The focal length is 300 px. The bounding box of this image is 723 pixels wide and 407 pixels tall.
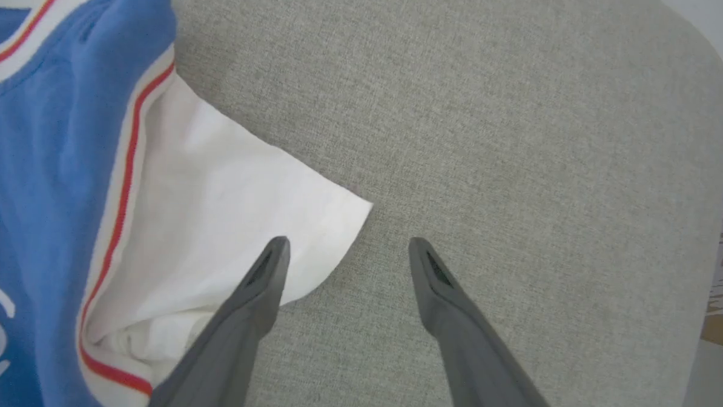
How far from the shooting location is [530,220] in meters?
0.176

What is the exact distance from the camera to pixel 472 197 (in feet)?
0.548

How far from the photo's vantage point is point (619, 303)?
7.44 inches

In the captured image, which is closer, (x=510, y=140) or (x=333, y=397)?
(x=333, y=397)

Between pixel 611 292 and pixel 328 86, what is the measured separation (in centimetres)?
21.1

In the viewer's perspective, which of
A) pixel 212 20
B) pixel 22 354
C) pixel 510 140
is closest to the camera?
pixel 22 354

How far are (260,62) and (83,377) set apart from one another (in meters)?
0.145

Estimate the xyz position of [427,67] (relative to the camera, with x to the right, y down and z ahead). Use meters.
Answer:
(0.036, -0.076, 0.169)

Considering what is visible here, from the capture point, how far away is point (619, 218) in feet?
0.642

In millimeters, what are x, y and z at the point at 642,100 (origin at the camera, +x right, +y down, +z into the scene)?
(202, -74, 216)

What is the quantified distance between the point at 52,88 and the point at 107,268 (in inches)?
2.79

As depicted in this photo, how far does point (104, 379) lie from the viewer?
9.9 centimetres

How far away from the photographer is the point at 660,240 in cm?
20.5

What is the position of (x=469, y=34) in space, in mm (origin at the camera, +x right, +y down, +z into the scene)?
(64, -101, 180)

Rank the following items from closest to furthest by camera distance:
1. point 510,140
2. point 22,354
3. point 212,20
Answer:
point 22,354 → point 212,20 → point 510,140

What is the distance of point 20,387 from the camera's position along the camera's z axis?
0.102 meters

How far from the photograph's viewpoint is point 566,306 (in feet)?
0.583

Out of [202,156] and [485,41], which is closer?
[202,156]

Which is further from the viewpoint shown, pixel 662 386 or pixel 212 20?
pixel 662 386

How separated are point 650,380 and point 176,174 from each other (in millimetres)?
307

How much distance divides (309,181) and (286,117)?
0.035 metres

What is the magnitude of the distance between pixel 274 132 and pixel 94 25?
77 millimetres

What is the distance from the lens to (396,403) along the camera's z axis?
0.486 ft
